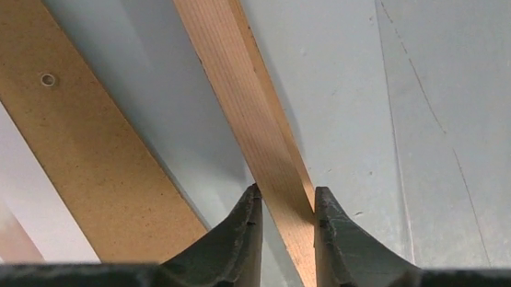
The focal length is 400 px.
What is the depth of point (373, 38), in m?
0.15
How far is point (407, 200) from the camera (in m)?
0.18
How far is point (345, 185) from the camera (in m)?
0.17
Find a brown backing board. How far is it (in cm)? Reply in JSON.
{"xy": [139, 224], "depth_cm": 15.1}
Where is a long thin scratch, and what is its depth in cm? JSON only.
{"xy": [454, 149], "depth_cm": 17.6}
